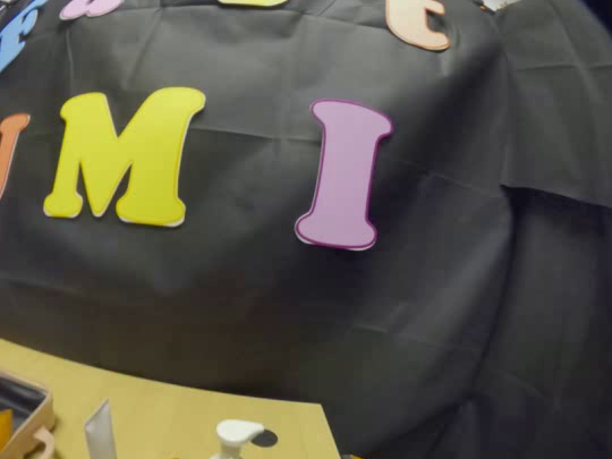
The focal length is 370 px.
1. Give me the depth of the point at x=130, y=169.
73.9 cm
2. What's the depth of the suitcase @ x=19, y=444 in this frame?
31.9 cm
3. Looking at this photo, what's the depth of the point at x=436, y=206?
83.5 cm
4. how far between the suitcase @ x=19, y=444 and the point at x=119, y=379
39.3 cm
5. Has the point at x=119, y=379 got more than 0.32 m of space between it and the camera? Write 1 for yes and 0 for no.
1
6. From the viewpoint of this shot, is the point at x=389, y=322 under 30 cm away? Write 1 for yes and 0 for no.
0
